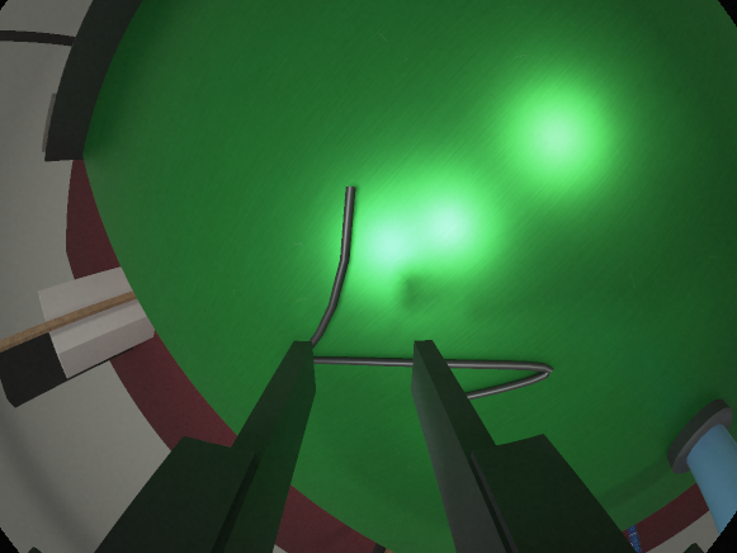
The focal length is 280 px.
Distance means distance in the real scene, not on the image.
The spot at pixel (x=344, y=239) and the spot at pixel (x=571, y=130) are 0.158 metres apart.
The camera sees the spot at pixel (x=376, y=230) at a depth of 0.171 metres.
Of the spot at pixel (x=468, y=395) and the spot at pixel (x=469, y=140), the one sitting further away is the spot at pixel (x=468, y=395).
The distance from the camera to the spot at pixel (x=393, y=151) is 0.155 metres.
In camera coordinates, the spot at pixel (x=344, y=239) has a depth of 0.173 metres.
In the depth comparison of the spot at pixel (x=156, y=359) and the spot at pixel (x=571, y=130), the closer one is the spot at pixel (x=571, y=130).
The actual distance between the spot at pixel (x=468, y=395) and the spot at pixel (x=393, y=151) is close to 0.167 metres.
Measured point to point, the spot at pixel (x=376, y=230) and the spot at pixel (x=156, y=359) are 2.707 metres apart.
